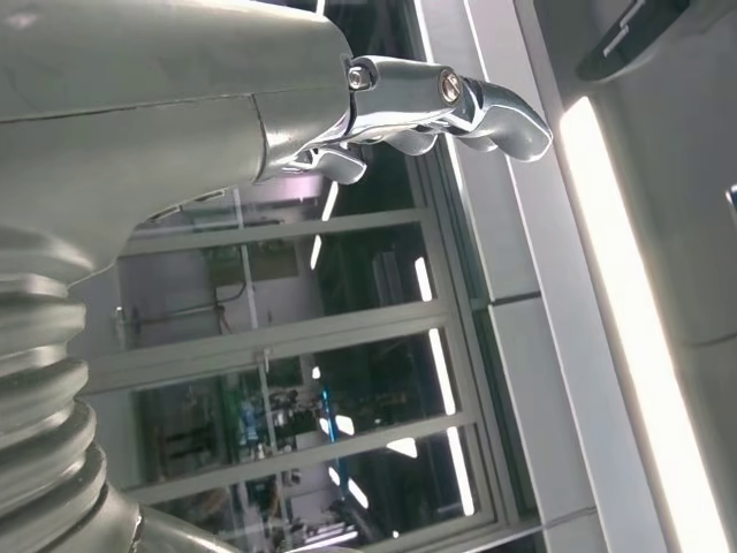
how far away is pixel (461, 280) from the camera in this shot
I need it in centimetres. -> 271.6 cm.
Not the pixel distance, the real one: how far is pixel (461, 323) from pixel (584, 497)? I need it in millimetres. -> 1053 mm.
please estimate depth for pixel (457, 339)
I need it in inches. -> 104.2 in.
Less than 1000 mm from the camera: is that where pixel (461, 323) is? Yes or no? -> No.
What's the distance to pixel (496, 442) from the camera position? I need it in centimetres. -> 252.2 cm.
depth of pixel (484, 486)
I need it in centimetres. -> 246.7 cm.
